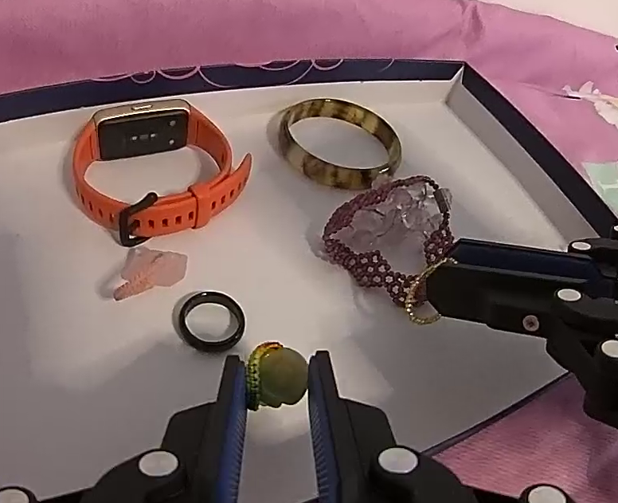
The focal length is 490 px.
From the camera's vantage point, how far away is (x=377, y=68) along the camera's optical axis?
257 mm

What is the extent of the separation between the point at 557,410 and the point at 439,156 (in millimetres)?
147

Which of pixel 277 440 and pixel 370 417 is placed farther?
pixel 277 440

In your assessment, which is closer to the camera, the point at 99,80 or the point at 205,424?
the point at 205,424

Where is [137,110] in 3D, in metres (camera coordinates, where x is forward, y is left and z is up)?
(0.192, 0.072, 0.060)

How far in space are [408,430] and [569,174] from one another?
0.165 m

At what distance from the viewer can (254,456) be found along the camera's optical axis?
0.138 m

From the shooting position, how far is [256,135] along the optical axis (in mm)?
232

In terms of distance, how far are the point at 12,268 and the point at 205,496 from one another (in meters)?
0.128

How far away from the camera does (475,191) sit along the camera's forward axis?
0.245 m

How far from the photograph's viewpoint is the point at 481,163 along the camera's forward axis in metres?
0.264

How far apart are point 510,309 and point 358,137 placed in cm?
14.2

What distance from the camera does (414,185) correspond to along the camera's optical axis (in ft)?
0.663

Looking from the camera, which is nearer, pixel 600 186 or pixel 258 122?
pixel 258 122

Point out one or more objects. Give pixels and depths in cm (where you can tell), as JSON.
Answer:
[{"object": "brown mottled bangle", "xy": [340, 144]}, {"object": "gold chain", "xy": [418, 308]}, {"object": "small pink ring", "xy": [143, 277]}, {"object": "orange smartwatch", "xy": [151, 172], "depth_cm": 20.3}, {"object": "coloured cord", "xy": [280, 385]}, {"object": "black ring", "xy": [211, 321]}]

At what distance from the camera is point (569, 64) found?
16.68 inches

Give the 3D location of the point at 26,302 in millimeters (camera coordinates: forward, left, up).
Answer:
(150, 98, -18)

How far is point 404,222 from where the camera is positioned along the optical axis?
0.198 metres
